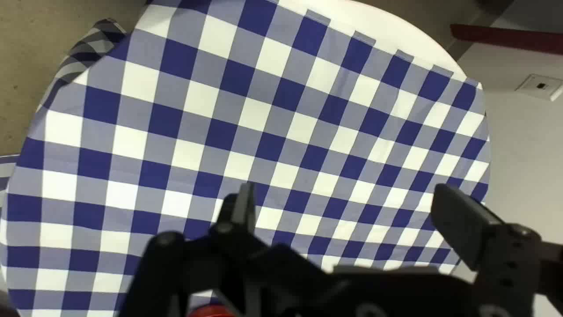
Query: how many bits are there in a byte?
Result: eight
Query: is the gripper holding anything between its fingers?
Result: no, nothing that i can see
Query: What is the Euclidean distance between the checked tablecloth at (342, 175) and the spot at (207, 14)? No need to be exact. Don't use digits.
Result: Thirty-four centimetres
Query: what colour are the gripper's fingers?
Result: black
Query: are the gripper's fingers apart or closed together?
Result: apart
